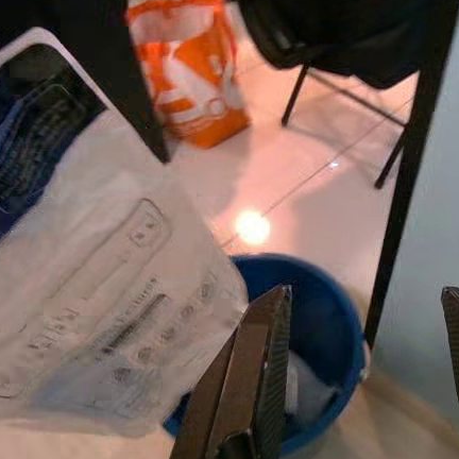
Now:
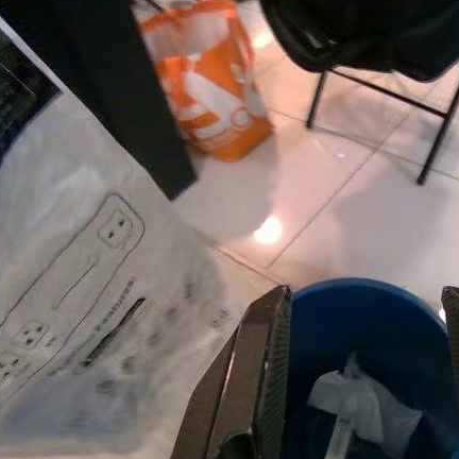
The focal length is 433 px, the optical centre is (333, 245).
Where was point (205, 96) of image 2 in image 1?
[183, 82]
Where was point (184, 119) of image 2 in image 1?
[161, 102]
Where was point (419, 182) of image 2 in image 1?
[376, 185]
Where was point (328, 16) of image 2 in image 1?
[297, 20]
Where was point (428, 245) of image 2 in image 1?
[375, 244]
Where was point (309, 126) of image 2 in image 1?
[284, 124]
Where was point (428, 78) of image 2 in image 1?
[383, 86]
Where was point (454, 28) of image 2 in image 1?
[407, 43]
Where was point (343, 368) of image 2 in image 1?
hidden
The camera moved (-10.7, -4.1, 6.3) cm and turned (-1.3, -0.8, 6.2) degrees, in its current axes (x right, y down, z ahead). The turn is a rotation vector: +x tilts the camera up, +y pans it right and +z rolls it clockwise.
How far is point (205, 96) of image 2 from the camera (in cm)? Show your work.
In image 1: (183, 82)
Lens distortion: small
Corrected for the turn = (183, 82) rotated by (1.3, 0.8, -6.2) degrees = (171, 89)
Shift in x = 171 - 205 = -34 px
Pixels from centre = 171 - 333 = -162 px
Depth = (focal length * move right - pixels from centre * move ahead) / shift = (433 * (-10.7) - (-162) * 6.3) / (-34) = (-4633.1 - (-1020.6)) / (-34) = -3612.5 / (-34) = 106.2 cm
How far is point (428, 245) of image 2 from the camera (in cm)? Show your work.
In image 1: (375, 244)
Lens distortion: small
Corrected for the turn = (375, 244) rotated by (1.3, 0.8, -6.2) degrees = (380, 229)
Shift in x = 380 - 428 = -48 px
Pixels from centre = 380 - 333 = 47 px
Depth = (focal length * move right - pixels from centre * move ahead) / shift = (433 * (-10.7) - 47 * 6.3) / (-48) = (-4633.1 - 296.1) / (-48) = -4929.2 / (-48) = 102.7 cm
